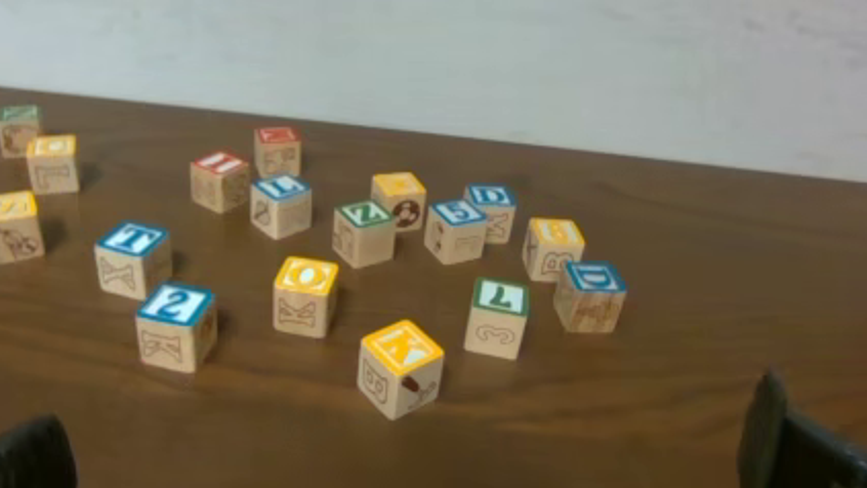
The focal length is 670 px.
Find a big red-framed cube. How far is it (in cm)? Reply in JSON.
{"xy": [218, 173], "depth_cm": 44.8}
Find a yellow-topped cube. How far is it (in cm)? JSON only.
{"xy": [306, 290], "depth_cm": 34.9}
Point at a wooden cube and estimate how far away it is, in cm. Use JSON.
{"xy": [400, 357], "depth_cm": 31.0}
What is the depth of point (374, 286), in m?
0.41
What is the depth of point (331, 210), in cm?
48.1
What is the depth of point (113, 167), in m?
0.50
